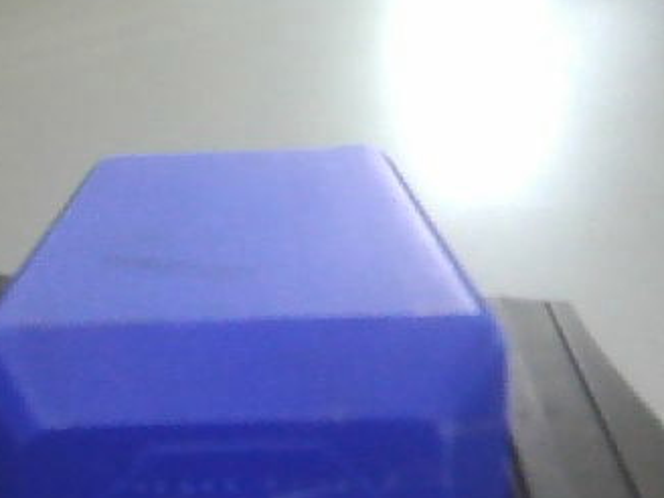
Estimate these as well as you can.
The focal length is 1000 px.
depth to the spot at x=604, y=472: 9.1 centimeters
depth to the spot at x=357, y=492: 8.0 centimeters
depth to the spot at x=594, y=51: 212.9 centimeters
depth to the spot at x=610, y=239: 161.8 centimeters
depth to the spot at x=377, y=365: 8.0 centimeters
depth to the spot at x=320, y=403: 7.8 centimeters
